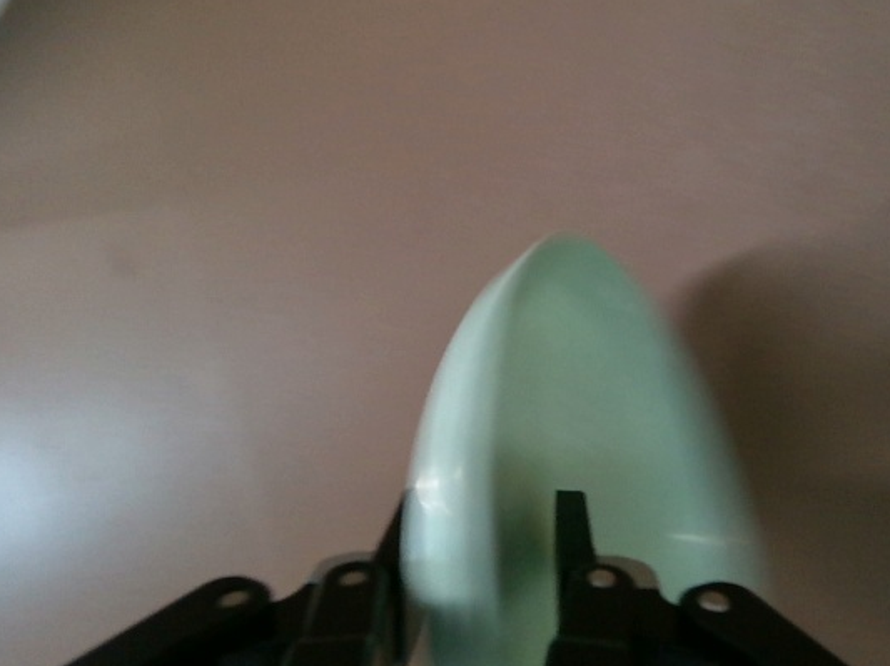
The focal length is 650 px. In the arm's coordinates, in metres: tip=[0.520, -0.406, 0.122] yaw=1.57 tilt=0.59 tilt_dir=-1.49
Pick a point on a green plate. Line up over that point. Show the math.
Green plate: at (568, 429)
Spot straight below the gripper: (568, 473)
Error right in the image ≈ -0.001 m
Error up in the image ≈ 0.013 m
Image right, in the arm's axes = (cos(yaw), sin(yaw)) = (cos(1.57), sin(1.57)) = (0.001, 1.000)
Image up, in the arm's axes = (-sin(yaw), cos(yaw)) = (-1.000, 0.001)
Move = error right × image right + error up × image up = -0.001 × (0.001, 1.000) + 0.013 × (-1.000, 0.001) = (-0.013, -0.001) m
New position = tip + move = (0.520, -0.406) + (-0.013, -0.001) = (0.507, -0.407) m
Length of the move = √((-0.013)² + (-0.001)²) = 0.013 m
Lined up already (within 0.02 m)? 0.013 < 0.02, so yes
